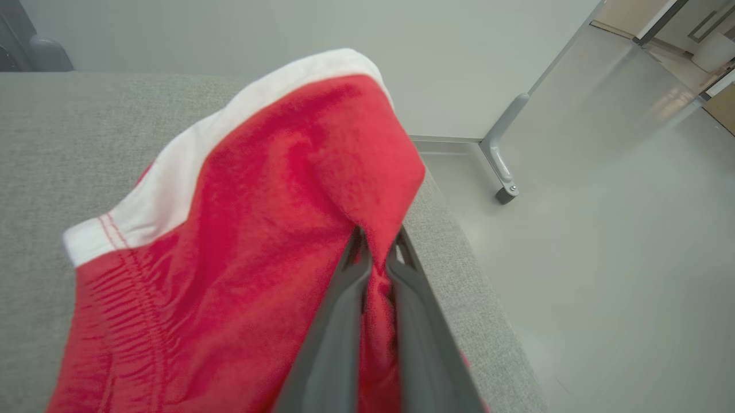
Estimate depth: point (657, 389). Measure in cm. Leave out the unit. 56.8
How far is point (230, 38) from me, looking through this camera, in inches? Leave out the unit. 16.0
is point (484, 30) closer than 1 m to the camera Yep
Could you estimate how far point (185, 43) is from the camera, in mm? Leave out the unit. 392
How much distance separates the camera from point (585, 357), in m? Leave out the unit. 0.588
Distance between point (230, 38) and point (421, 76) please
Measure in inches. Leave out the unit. 13.4
